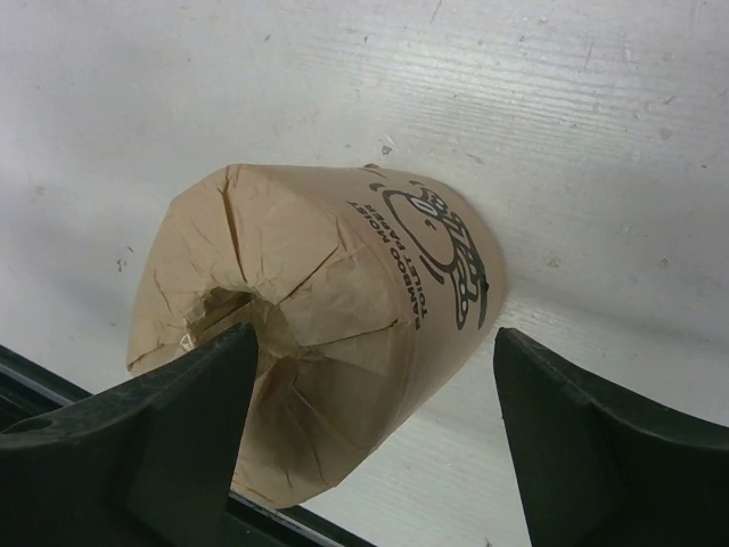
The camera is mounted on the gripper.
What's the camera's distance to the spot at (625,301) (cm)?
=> Around 20.8cm
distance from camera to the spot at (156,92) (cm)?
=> Around 28.7cm
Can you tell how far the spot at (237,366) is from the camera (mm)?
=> Around 129mm
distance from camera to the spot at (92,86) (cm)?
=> Around 30.6cm
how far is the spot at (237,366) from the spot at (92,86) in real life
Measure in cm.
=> Around 26.1cm
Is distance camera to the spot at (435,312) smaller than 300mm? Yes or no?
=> Yes
